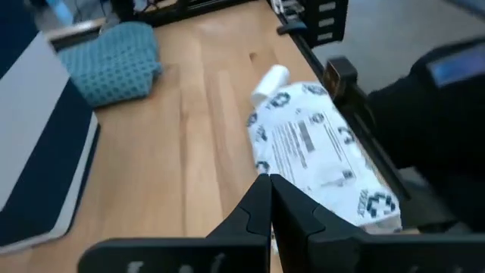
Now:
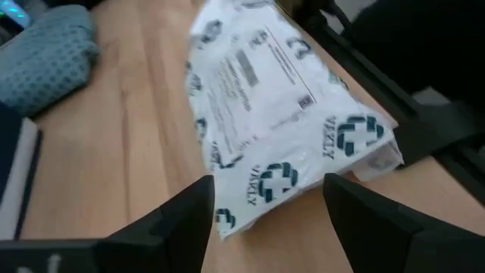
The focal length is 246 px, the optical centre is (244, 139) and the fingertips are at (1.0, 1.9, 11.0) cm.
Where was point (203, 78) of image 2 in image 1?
[268, 131]
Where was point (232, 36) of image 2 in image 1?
[296, 109]
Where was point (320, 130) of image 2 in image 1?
[357, 196]
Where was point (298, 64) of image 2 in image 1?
[345, 147]
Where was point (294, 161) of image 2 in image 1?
[337, 211]
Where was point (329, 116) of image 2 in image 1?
[364, 189]
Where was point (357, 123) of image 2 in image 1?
[380, 198]
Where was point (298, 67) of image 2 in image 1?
[345, 149]
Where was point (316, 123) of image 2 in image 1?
[355, 191]
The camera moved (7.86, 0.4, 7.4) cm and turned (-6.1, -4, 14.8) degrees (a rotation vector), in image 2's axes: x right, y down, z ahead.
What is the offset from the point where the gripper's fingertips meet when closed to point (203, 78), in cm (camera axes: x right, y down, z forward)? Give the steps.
Match in image 1: (268, 131)
Lens distortion: small
With the camera's turn undone = (268, 131) rotated by (6.1, 4, -14.8) degrees = (279, 96)
Shift in x = 279 − 203 = 76 px
Pixels from centre = 279 − 244 = 35 px
Depth = (focal length × move right − pixels from centre × move ahead) ÷ shift = (246 × 7.86 − 35 × 7.4) ÷ 76 = (1933.56 − 259) ÷ 76 = 1674.56 ÷ 76 = 22.0 cm
Right of the camera = (x − centre x) × depth ÷ focal length = (203 − 244) × 22.0 ÷ 246 = -3.7 cm
Down from the camera = (y − centre y) × depth ÷ focal length = (78 − 139) × 22.0 ÷ 246 = -5.5 cm
From the fingertips = (right, down, depth) − fingertips = (-3.7, -5.5, 22.0) − (1.0, 1.9, 11.0) = (-4.7, -7.4, 11.0) cm
Would the fingertips close on that exact spot? no
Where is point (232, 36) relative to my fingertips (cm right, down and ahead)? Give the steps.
Match in image 1: (296, 109)
Lens distortion: small
With the camera's turn undone = (296, 109) rotated by (6.1, 4, -14.8) degrees = (302, 66)
Shift in x = 302 − 232 = 70 px
Pixels from centre = 302 − 244 = 58 px
Depth = (focal length × move right − pixels from centre × move ahead) ÷ shift = (246 × 7.86 − 58 × 7.4) ÷ 70 = (1933.56 − 429.2) ÷ 70 = 1504.36 ÷ 70 = 21.5 cm
Right of the camera ≈ -1.1 cm
Down from the camera ≈ -9.1 cm
From the fingertips = (right, down, depth) − fingertips = (-1.1, -9.1, 21.5) − (1.0, 1.9, 11.0) = (-2.1, -11.0, 10.5) cm
Would the fingertips close on that exact spot? no
